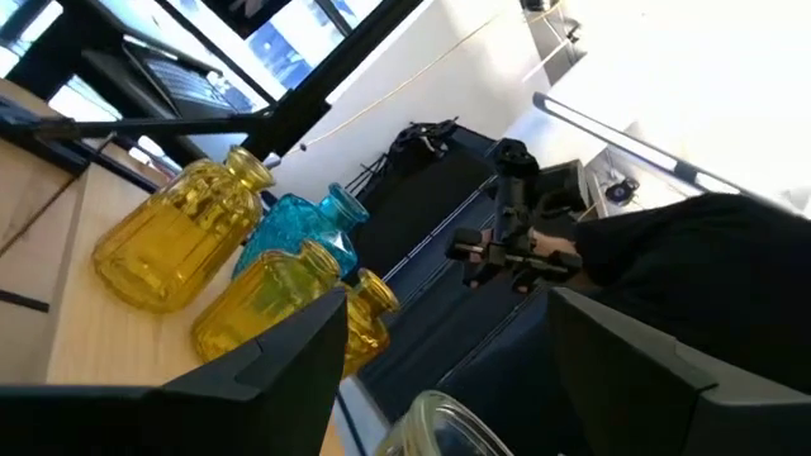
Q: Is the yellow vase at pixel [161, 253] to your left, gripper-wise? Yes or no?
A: Yes.
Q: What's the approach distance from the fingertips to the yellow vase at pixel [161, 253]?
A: 12.1 cm.
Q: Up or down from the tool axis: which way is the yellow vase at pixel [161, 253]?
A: Down.
